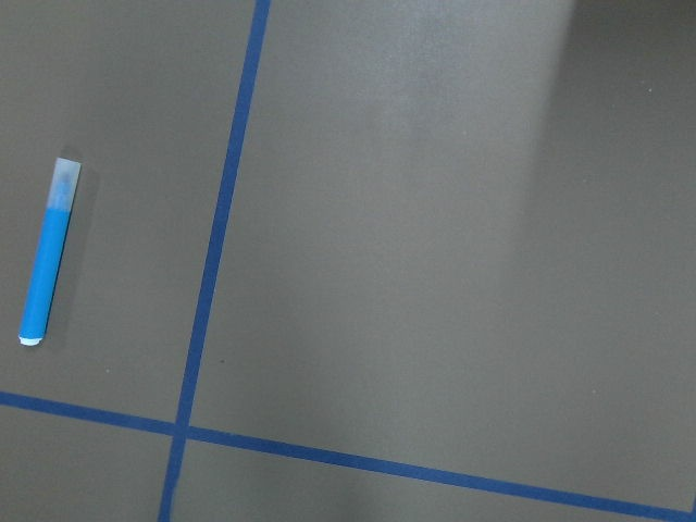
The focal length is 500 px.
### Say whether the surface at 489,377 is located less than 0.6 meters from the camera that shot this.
yep

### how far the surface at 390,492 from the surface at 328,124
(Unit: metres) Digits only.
0.276

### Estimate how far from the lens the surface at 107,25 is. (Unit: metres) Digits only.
0.348

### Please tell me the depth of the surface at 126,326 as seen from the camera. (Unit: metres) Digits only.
0.363

